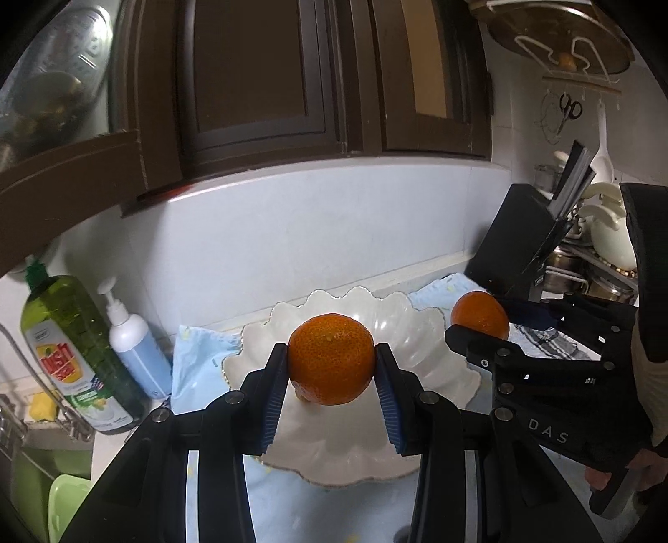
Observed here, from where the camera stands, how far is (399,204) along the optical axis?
39.2 centimetres

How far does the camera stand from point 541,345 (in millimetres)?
317

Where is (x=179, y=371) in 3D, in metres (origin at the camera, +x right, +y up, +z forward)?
(-0.212, -0.122, 0.300)

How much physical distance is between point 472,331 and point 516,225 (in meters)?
0.34

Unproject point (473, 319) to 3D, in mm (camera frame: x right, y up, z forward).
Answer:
(89, -22, 142)

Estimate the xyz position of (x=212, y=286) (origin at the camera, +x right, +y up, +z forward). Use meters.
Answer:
(-0.163, -0.004, 0.326)

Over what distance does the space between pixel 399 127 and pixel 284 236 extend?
296 millimetres

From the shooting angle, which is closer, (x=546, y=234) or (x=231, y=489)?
(x=231, y=489)

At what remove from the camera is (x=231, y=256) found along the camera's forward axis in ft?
1.05

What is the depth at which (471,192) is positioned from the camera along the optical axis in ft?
1.48

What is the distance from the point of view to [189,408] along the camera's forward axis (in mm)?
277

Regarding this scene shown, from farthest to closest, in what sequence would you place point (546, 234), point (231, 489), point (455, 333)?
1. point (546, 234)
2. point (455, 333)
3. point (231, 489)

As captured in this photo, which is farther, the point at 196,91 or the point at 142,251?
the point at 196,91

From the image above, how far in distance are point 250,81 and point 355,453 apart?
1.876ft

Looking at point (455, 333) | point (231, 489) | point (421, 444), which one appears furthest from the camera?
point (455, 333)

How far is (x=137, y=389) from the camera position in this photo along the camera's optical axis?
26.0cm

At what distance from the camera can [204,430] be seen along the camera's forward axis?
0.199 feet

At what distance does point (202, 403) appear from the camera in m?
0.29

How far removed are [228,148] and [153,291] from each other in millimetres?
268

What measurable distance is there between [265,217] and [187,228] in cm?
10.2

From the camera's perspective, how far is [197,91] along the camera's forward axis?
0.31m

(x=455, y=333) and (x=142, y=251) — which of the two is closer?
(x=455, y=333)

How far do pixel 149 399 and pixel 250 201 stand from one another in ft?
1.04
